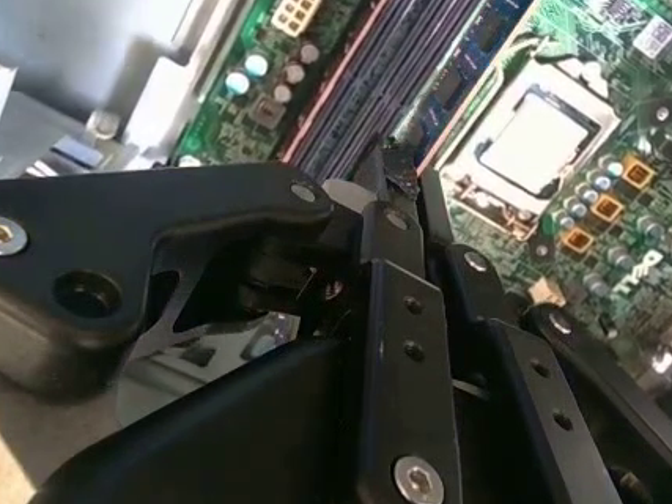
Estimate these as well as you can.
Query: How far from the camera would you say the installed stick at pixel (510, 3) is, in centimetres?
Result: 15.8
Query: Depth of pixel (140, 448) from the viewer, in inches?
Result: 2.5
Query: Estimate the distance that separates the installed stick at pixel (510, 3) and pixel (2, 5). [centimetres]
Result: 19.2
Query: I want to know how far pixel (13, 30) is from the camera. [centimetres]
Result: 24.3
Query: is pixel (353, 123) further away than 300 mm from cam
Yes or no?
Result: No
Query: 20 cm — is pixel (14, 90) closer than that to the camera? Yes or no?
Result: No
